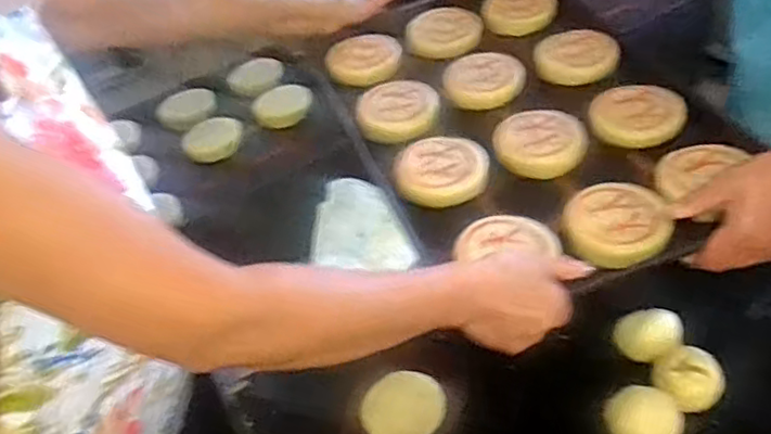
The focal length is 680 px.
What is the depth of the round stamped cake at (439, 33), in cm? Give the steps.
Edge pixels: (404, 33), (482, 33)
Actual size ≈ 11.3 cm
Apparent size = 482 − 404 = 78 px
Distance = focal length × actual size ÷ apparent size = 680 × 11.3 ÷ 78 = 98.5 cm
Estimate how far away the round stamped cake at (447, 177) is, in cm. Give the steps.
Edge pixels: (392, 172), (489, 172)
Actual size ≈ 11.1 cm
Apparent size = 489 − 392 = 97 px
Distance = focal length × actual size ÷ apparent size = 680 × 11.1 ÷ 97 = 77.8 cm
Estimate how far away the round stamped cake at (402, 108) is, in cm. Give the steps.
Edge pixels: (355, 111), (439, 111)
Actual size ≈ 10.9 cm
Apparent size = 439 − 355 = 84 px
Distance = focal length × actual size ÷ apparent size = 680 × 10.9 ÷ 84 = 88.2 cm
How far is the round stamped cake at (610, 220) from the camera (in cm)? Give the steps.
Edge pixels: (560, 225), (674, 225)
Actual size ≈ 11.6 cm
Apparent size = 674 − 560 = 114 px
Distance = focal length × actual size ÷ apparent size = 680 × 11.6 ÷ 114 = 69.2 cm
